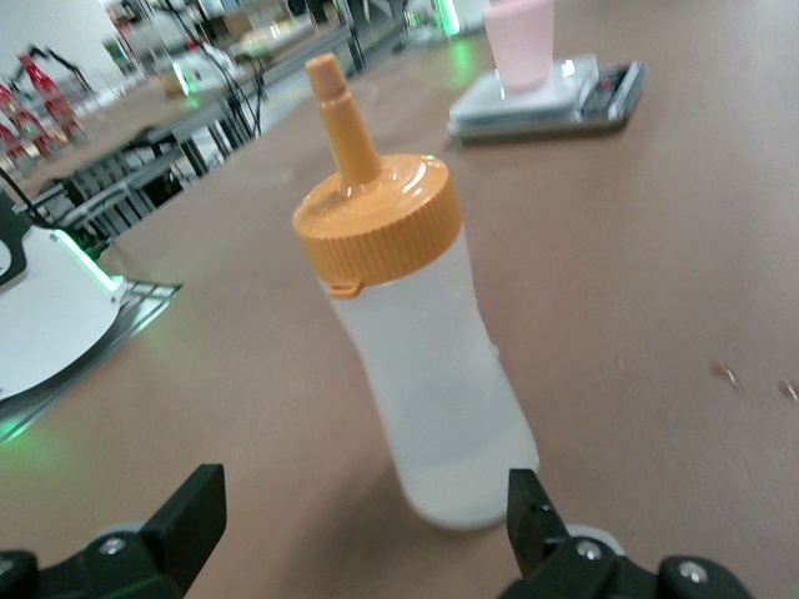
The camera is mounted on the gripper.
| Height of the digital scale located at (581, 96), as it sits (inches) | 1.4 |
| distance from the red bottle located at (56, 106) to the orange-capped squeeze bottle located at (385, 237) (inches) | 68.9 |
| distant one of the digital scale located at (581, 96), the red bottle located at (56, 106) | red bottle |
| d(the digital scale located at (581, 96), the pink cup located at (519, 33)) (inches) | 3.7 |
